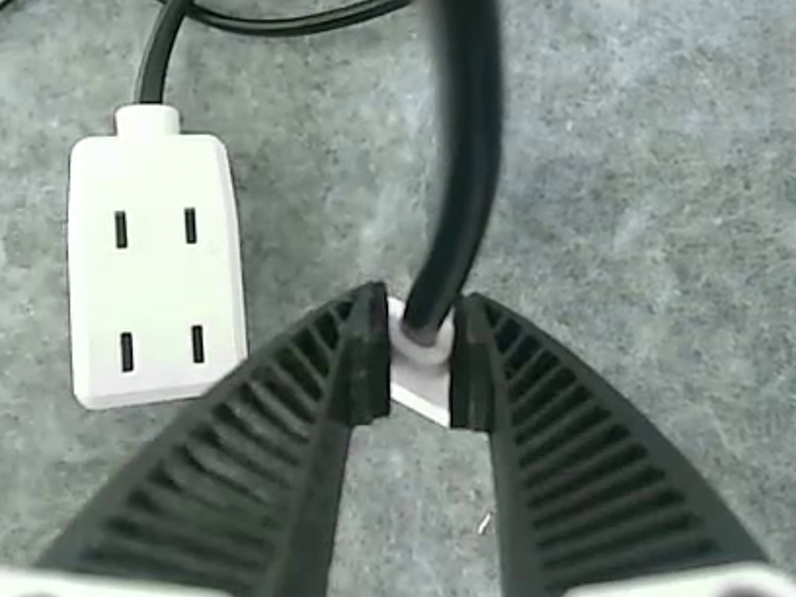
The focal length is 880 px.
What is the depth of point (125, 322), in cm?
16.2
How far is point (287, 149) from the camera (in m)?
0.18
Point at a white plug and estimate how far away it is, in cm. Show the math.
Position in the image: (157, 311)
Endpoints: (144, 105), (162, 401)
Apparent size = √((162 - 144)² + (401 - 105)²) = 297 px
True size ≈ 5.8 cm
Distance from the camera = focal length · true size / apparent size = 880 · 5.8 / 297 = 17.2 cm
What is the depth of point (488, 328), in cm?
12.1
